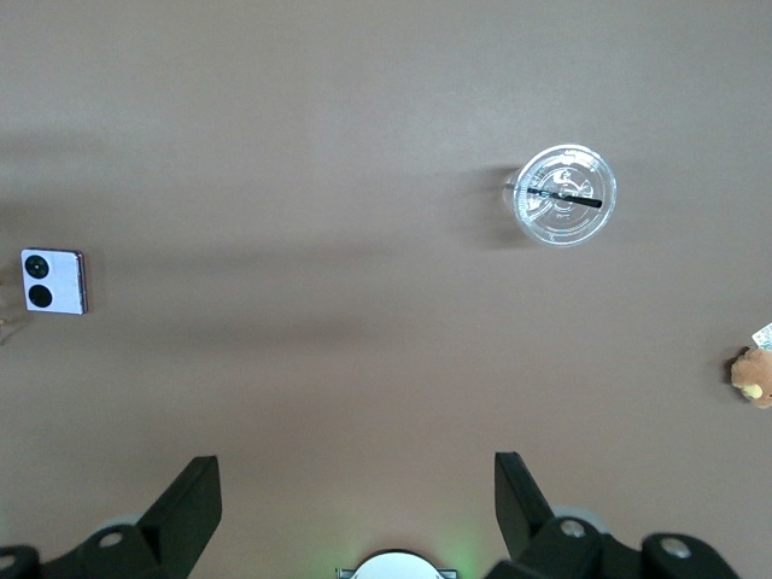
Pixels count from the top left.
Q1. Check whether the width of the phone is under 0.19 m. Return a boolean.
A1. True

